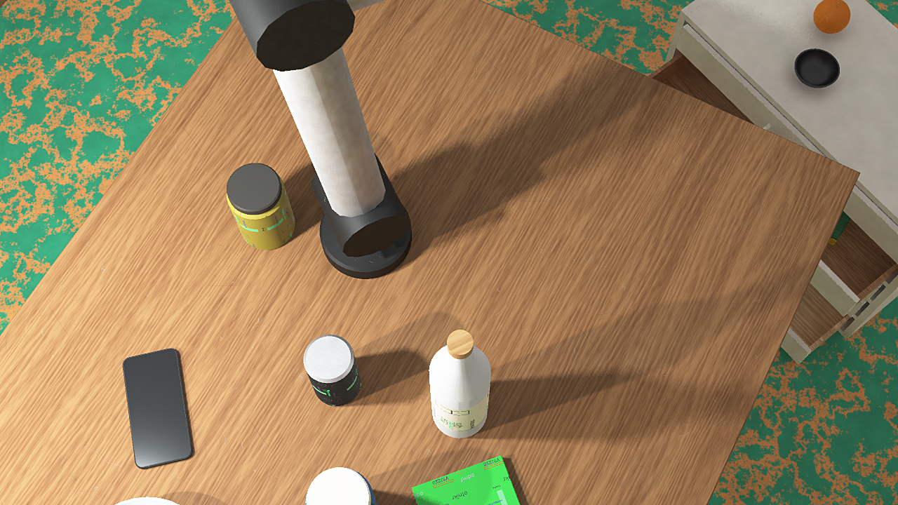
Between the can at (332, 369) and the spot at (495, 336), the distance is 0.3 m.
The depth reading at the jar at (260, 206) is 1.6 m.
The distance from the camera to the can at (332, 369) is 1.5 m.
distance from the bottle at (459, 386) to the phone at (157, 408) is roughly 0.5 m
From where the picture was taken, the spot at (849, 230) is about 2.2 m away.
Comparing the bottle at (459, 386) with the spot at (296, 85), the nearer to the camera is the spot at (296, 85).
